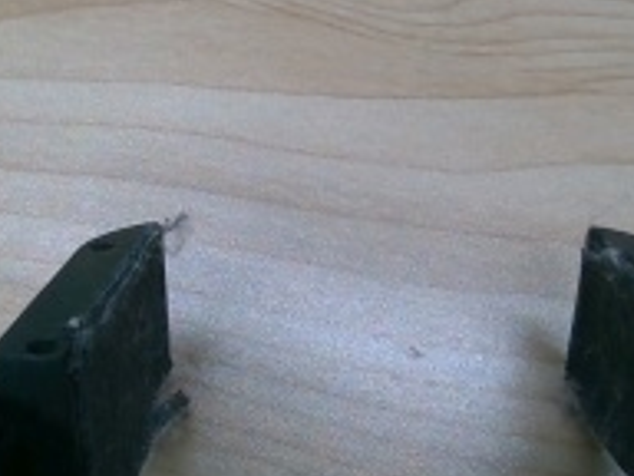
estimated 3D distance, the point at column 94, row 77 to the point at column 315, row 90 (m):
0.04
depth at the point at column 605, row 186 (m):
0.12
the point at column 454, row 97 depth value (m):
0.13
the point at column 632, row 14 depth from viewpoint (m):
0.14
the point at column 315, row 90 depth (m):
0.13
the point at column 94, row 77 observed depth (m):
0.13
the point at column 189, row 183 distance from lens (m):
0.12
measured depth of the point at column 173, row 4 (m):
0.14
